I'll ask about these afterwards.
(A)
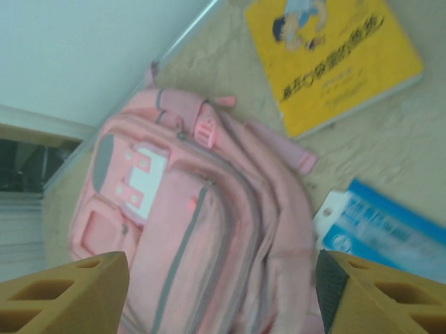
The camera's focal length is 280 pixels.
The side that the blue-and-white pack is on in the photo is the right.
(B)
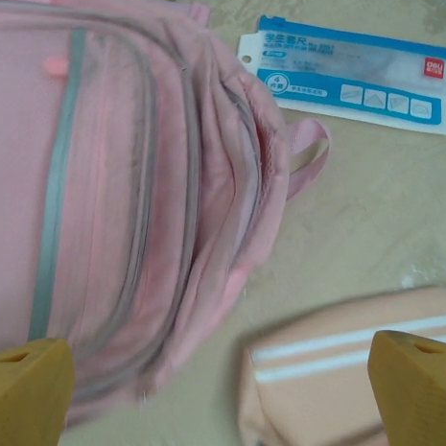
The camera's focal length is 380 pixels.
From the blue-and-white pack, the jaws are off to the left as seen in the photo.
